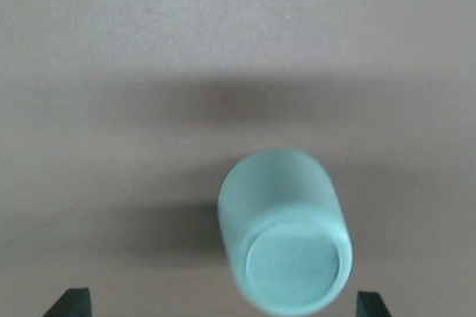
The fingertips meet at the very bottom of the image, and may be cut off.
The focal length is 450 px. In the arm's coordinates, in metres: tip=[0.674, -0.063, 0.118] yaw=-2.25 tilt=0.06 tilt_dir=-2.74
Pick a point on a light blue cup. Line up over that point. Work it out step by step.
Light blue cup: pixel (285, 235)
Spot straight below the gripper: (229, 252)
Gap right in the picture ≈ 0.025 m
Gap up in the picture ≈ 0.011 m
Picture right, in the arm's axes = (cos(yaw), sin(yaw)) = (cos(-2.25), sin(-2.25)) = (-0.628, -0.778)
Picture up, in the arm's axes = (-sin(yaw), cos(yaw)) = (0.778, -0.628)
Move = gap right · picture right + gap up · picture up = 0.025 · (-0.628, -0.778) + 0.011 · (0.778, -0.628) = (-0.007, -0.026) m
New position = tip + move = (0.674, -0.063) + (-0.007, -0.026) = (0.667, -0.089) m
Distance to move = √((-0.007)² + (-0.026)²) = 0.027 m
Lined up before the move (within 0.02 m)? 0.027 ≥ 0.02, so no
